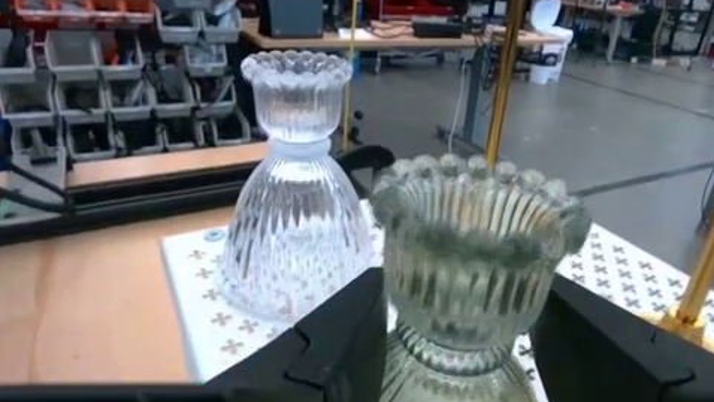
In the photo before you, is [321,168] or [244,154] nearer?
[321,168]

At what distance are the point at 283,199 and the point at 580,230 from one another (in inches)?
4.76

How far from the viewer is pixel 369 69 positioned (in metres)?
5.048

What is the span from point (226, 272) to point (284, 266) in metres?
0.033

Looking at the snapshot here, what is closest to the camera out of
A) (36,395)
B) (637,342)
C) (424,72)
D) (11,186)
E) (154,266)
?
(36,395)

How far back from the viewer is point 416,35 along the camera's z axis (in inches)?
94.77

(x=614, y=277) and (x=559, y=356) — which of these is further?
(x=614, y=277)

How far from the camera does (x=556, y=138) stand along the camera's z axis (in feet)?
10.975

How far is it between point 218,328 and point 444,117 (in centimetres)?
367.2

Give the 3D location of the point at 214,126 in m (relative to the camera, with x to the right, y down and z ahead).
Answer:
(-0.601, -0.319, 2.137)

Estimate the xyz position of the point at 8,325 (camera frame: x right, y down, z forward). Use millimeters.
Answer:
(-254, 91, 380)

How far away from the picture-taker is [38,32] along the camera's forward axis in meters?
1.818

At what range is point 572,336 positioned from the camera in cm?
7.8

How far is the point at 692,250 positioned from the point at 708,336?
7.846 ft

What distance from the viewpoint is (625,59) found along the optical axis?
5643 millimetres

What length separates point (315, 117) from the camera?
0.175 m

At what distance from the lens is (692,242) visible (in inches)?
84.97

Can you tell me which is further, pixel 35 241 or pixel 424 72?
pixel 424 72

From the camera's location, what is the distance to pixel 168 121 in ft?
6.792

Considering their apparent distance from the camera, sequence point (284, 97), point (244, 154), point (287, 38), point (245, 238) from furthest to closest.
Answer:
point (287, 38), point (244, 154), point (245, 238), point (284, 97)

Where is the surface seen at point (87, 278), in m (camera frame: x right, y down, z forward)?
(-0.227, 0.066, 0.433)

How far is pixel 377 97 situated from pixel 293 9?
213.0 cm

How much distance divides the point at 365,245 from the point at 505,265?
128mm
